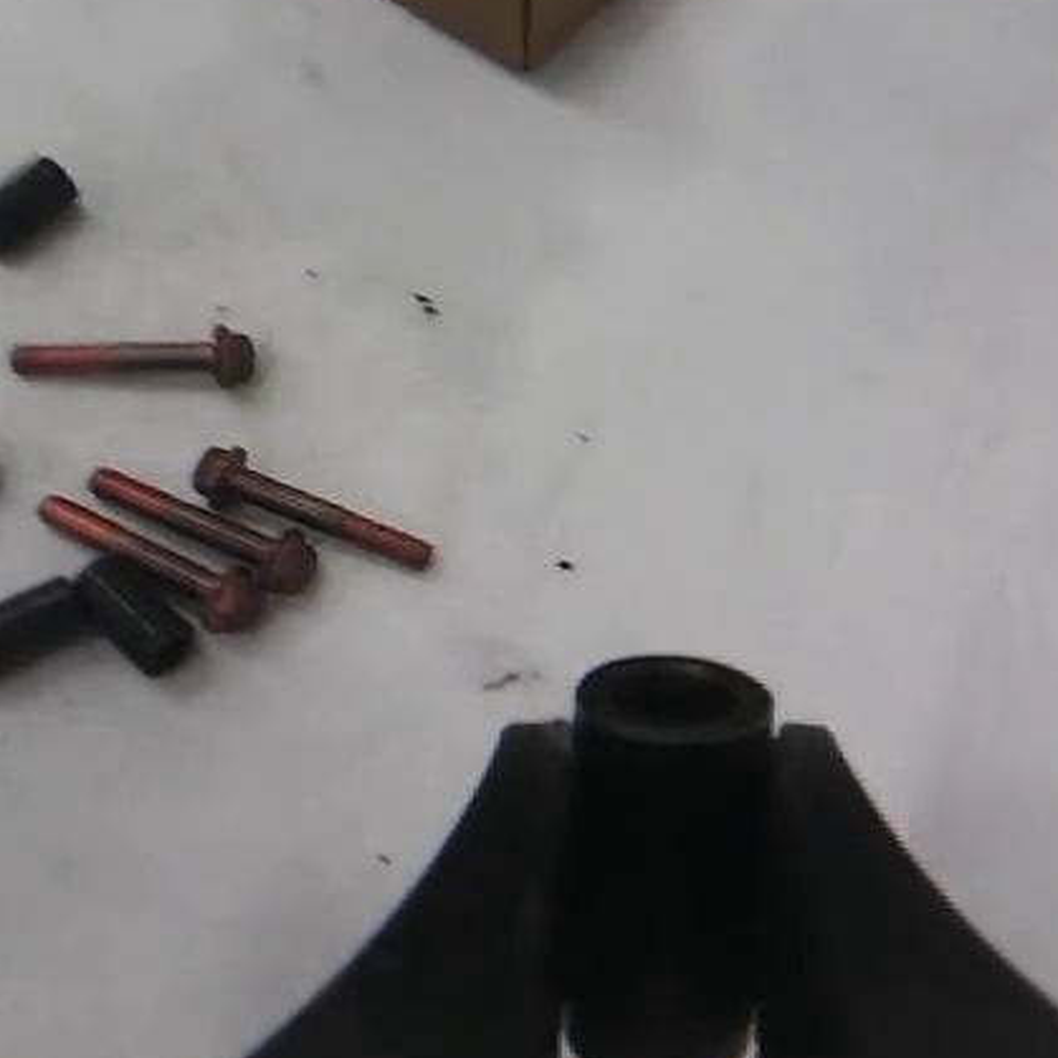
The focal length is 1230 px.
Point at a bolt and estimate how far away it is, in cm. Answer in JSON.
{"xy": [226, 482], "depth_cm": 37.3}
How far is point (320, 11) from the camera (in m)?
0.48
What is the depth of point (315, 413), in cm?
40.0
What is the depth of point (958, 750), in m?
0.37
